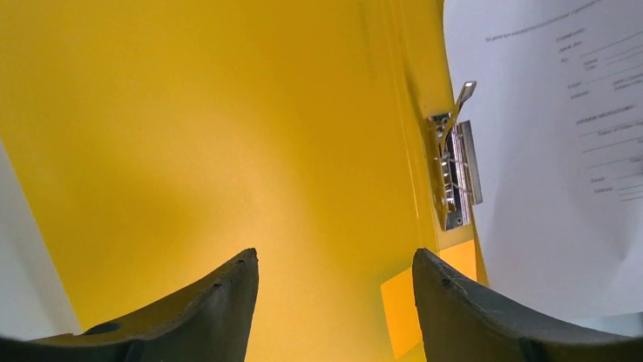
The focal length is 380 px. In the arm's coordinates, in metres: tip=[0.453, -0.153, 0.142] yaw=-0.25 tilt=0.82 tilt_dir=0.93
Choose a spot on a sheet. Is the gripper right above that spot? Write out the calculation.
Sheet: pixel (585, 65)
Spot straight below the gripper: (271, 217)
Offset right in the image ≈ 0.243 m
Offset up in the image ≈ 0.112 m
Image right, in the arm's axes = (cos(yaw), sin(yaw)) = (cos(-0.25), sin(-0.25)) = (0.969, -0.247)
Image up, in the arm's axes = (-sin(yaw), cos(yaw)) = (0.247, 0.969)
Move = offset right * image right + offset up * image up = 0.243 * (0.969, -0.247) + 0.112 * (0.247, 0.969) = (0.263, 0.049) m
Goal = tip + move = (0.453, -0.153) + (0.263, 0.049) = (0.716, -0.104) m
Length of the move = sqrt(0.263^2 + 0.049^2) = 0.268 m
Lined up (within 0.02 m)? 0.268 >= 0.02, so no
